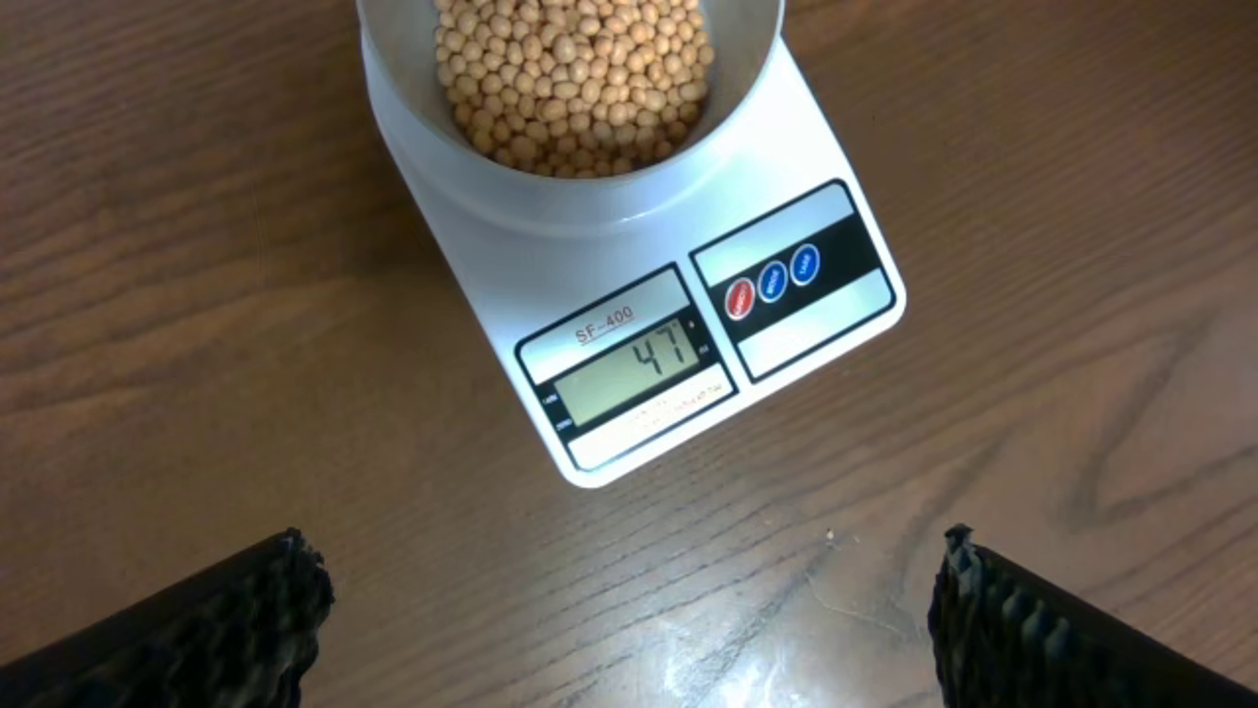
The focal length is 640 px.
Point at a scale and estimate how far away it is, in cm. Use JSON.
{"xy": [657, 317], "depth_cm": 23.7}
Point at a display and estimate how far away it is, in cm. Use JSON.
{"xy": [649, 360], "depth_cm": 23.8}
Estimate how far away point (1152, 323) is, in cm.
27.6
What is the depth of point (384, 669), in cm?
24.1
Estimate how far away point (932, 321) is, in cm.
26.7
